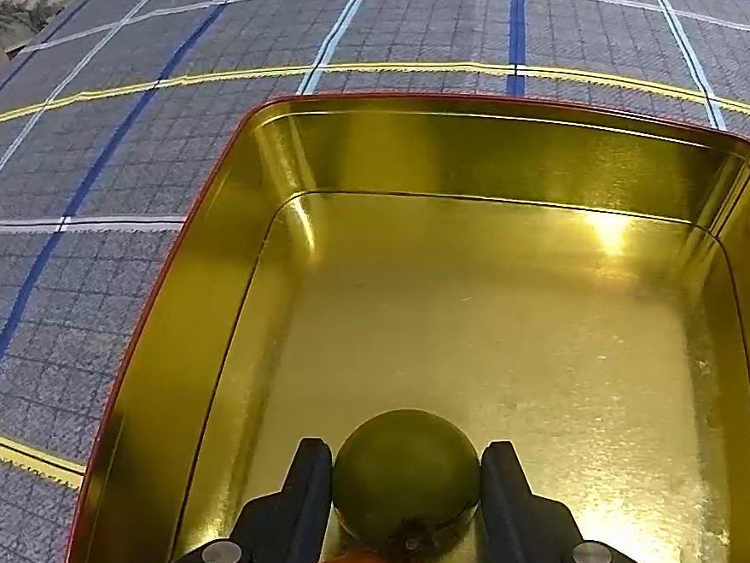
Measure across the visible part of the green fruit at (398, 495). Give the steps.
Real span ≈ 3.5 cm
Endpoints: (373, 550), (437, 415)
Span in pixels = √((437 − 373)² + (550 − 415)²) = 149 px
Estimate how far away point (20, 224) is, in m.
0.219
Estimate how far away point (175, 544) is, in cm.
13.1
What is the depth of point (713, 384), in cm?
14.7
